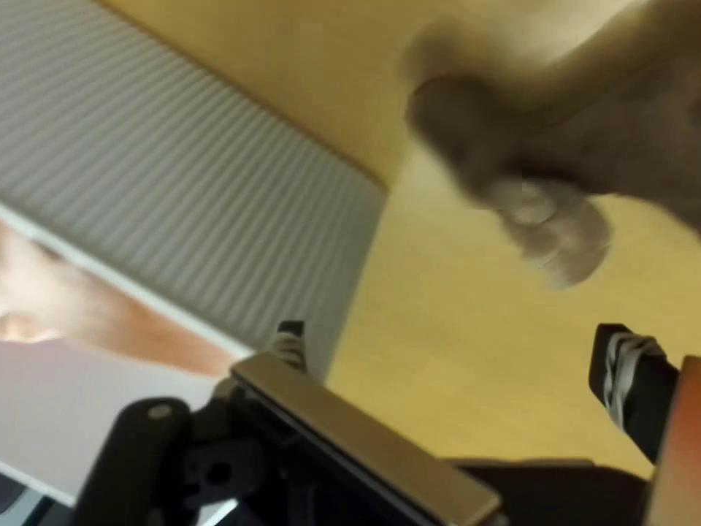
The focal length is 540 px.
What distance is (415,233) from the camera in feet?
1.140

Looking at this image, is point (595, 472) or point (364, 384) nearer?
point (595, 472)

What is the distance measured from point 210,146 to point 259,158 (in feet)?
0.086

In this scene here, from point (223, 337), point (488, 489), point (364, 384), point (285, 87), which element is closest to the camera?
point (488, 489)

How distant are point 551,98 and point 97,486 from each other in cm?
25.7

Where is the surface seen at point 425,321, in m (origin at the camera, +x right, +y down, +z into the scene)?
(0.056, 0.044, 0.402)

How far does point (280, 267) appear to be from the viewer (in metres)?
0.245

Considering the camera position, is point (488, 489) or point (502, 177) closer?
point (488, 489)

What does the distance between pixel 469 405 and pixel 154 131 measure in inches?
13.32

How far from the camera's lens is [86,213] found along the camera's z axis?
0.213 m

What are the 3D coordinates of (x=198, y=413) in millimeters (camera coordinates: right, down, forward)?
(-31, 31, 109)

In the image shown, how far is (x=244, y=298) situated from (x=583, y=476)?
0.159 metres

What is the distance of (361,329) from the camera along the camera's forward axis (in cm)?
43.2

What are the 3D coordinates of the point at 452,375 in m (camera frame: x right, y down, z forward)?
(0.083, 0.093, 0.439)

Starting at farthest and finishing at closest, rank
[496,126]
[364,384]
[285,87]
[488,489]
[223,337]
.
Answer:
[364,384]
[285,87]
[496,126]
[223,337]
[488,489]

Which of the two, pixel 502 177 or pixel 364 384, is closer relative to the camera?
pixel 502 177

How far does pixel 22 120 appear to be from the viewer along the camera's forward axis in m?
0.225

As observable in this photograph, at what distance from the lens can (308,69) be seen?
29.2 centimetres

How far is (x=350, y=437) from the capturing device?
0.089 m

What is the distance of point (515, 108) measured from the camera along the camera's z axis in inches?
10.78

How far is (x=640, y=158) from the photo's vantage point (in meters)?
0.263

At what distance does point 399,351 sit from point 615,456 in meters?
0.203

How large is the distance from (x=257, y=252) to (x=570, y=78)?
0.557 ft
